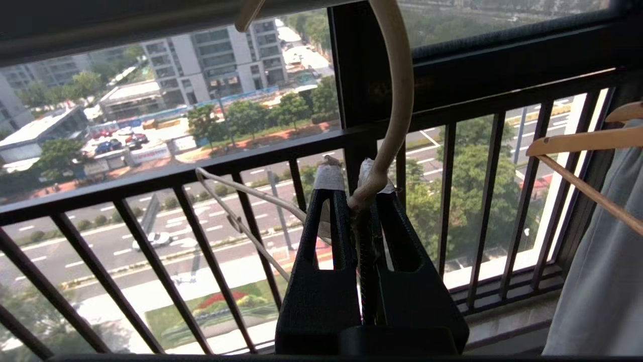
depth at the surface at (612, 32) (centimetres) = 77.3
